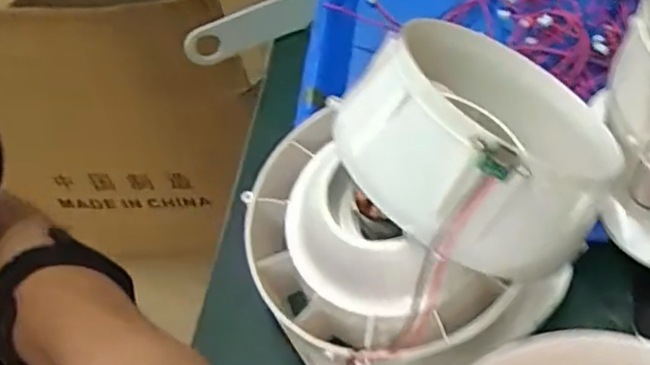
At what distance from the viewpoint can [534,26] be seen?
0.403 metres

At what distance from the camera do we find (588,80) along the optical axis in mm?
377

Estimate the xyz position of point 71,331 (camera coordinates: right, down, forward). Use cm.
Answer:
(-9.4, 5.6, 27.9)

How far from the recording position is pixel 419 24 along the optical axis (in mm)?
291

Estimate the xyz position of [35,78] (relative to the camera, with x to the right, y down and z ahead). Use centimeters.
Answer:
(-41.4, -15.6, 106.5)

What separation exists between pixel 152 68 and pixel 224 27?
53.9cm

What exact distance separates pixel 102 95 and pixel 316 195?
2.862 feet

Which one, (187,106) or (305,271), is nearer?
(305,271)

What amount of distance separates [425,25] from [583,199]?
0.107 metres

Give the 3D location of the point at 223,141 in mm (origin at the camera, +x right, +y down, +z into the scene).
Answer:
(-159, -69, 1139)

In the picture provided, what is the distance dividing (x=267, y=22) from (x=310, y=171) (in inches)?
9.96

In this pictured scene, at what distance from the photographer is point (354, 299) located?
27.4 centimetres

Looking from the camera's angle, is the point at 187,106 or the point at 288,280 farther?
the point at 187,106

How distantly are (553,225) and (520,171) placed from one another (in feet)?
0.114

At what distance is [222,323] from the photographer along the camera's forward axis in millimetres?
355

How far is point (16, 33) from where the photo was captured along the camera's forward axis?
1000 mm

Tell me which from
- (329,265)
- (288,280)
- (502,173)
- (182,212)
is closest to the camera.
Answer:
(502,173)

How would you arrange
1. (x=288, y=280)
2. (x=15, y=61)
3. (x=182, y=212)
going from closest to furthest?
(x=288, y=280) → (x=15, y=61) → (x=182, y=212)

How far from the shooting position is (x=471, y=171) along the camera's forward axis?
0.233 m

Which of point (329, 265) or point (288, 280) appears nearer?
point (329, 265)

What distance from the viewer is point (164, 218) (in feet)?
4.160

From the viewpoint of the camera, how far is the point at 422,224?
0.247 meters

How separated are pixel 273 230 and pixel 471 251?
0.109 meters
